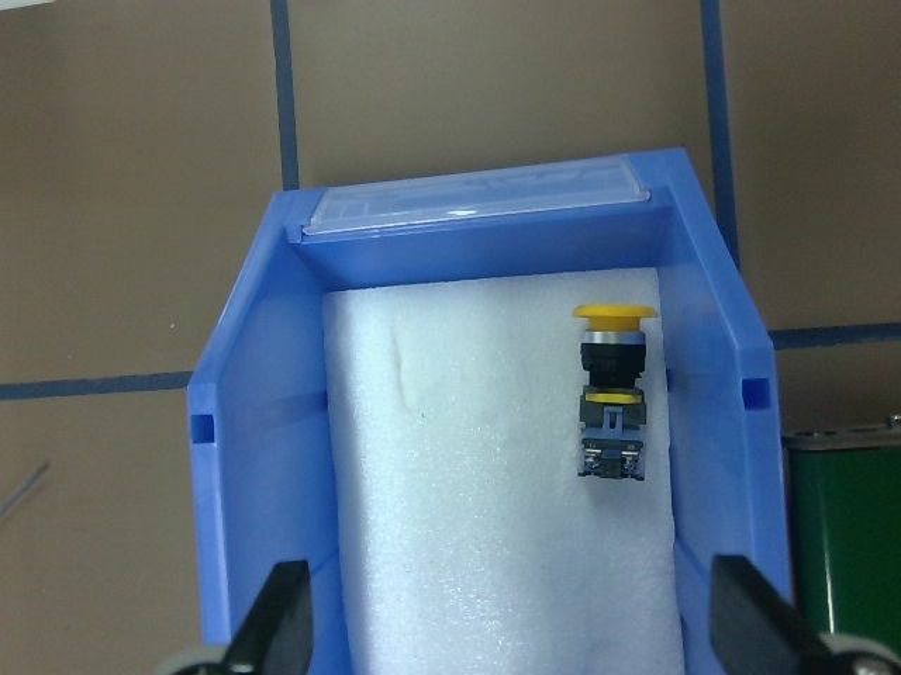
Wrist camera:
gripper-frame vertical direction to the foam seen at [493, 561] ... down
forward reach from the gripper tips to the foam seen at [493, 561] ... 160 millimetres
